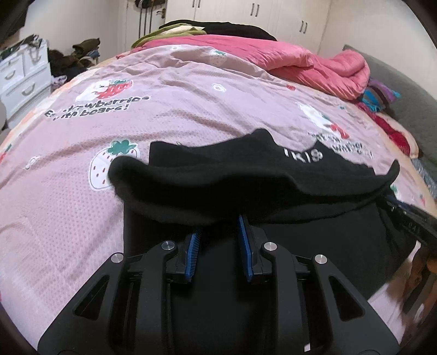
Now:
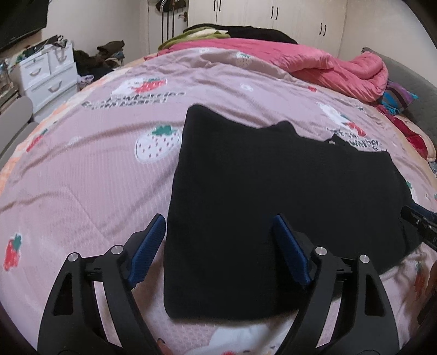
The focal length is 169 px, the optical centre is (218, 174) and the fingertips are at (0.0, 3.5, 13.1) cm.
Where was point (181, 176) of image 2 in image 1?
[131, 213]
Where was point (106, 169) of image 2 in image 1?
[61, 198]
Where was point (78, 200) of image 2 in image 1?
[38, 235]
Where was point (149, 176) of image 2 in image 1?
[103, 208]
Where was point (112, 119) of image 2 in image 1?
[70, 132]
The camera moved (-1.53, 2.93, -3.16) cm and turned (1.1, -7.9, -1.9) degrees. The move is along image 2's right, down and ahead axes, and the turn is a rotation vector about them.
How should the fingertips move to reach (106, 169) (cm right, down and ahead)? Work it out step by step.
Match in image 1: (61, 198)
Lens distortion: too large to triangulate
Depth by eye ≈ 17.1 cm
Right of the camera ≈ -13.5 cm
Down from the camera ≈ -0.6 cm
From the fingertips = (right, down, depth) − fingertips = (-13.5, -0.6, 17.1) − (0.0, 3.5, 13.1) = (-13.5, -4.1, 4.0) cm
Between the fingers? no
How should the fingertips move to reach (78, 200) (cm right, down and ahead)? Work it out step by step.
Match in image 1: (38, 235)
Lens distortion: too large to triangulate
Depth by eye ≈ 13.9 cm
Right of the camera ≈ -15.7 cm
Down from the camera ≈ 3.0 cm
From the fingertips = (right, down, depth) − fingertips = (-15.7, 3.0, 13.9) − (0.0, 3.5, 13.1) = (-15.7, -0.5, 0.8) cm
Between the fingers? no
